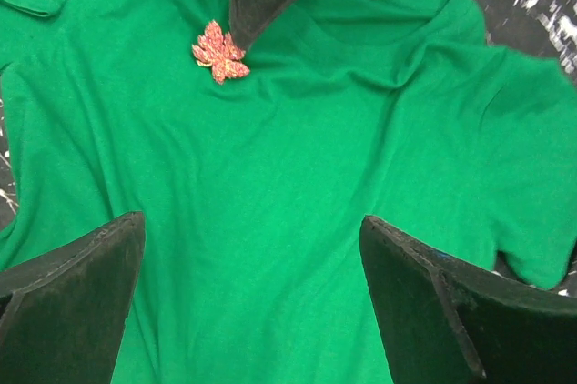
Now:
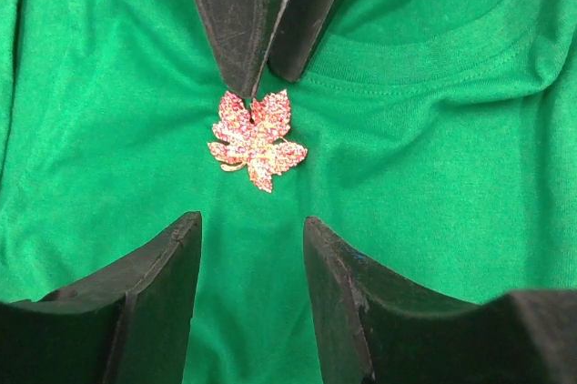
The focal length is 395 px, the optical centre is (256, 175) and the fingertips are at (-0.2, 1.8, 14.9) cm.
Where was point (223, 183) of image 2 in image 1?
[196, 70]
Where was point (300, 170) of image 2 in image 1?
[242, 80]
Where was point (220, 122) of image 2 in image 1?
[204, 36]
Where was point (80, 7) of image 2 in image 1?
out of view
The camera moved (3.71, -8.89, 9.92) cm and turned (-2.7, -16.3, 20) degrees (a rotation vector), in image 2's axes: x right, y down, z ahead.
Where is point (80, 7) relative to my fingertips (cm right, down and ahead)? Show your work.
Match in image 1: out of view, so can't triangulate
Depth ≈ 18.5 cm
Right of the camera ≈ -8.4 cm
Down from the camera ≈ -8.0 cm
From the fingertips = (right, down, depth) - fingertips = (-8.4, -8.0, 18.5) - (-0.2, 1.8, 14.9) = (-8.2, -9.8, 3.6) cm
Between the fingers? no
